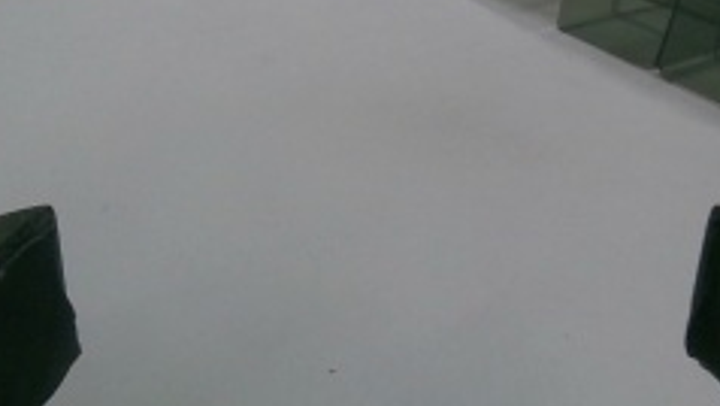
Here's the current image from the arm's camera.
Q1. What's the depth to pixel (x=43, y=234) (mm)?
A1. 82 mm.

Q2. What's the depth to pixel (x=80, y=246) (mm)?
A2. 195 mm.

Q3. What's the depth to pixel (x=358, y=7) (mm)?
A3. 366 mm.

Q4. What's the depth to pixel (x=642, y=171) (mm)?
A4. 253 mm.

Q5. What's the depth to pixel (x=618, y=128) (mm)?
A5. 279 mm.

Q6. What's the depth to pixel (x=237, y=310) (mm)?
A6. 181 mm.

